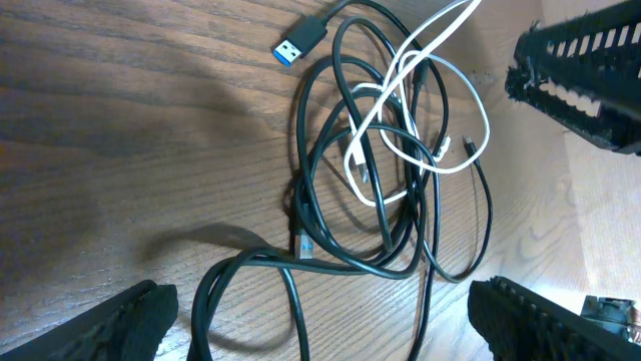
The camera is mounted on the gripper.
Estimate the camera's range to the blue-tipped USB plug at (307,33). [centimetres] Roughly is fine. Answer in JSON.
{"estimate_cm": 19}
